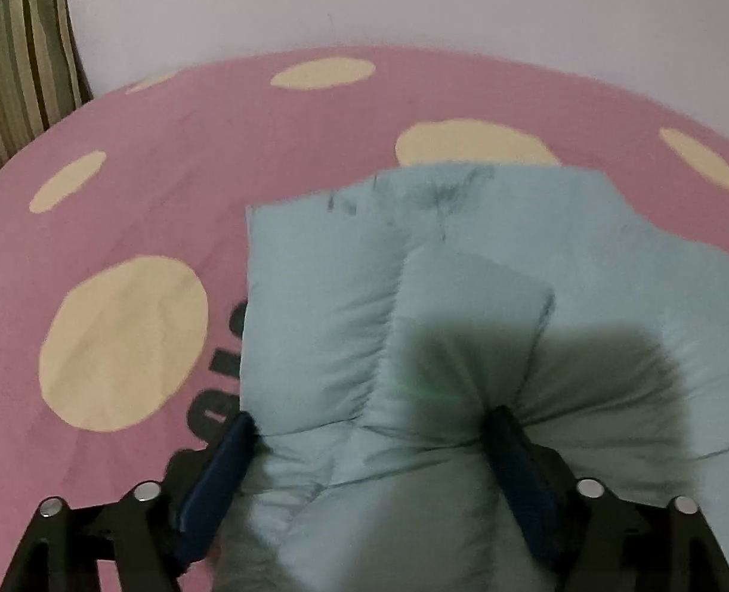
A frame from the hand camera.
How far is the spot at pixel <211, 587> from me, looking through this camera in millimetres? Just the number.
71
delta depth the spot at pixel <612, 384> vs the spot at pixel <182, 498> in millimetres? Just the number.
25
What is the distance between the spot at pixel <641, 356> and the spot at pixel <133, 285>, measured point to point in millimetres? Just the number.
217
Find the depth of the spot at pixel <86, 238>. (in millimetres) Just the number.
195
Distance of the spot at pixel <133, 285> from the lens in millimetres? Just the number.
161
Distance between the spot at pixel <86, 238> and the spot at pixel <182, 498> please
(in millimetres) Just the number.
217
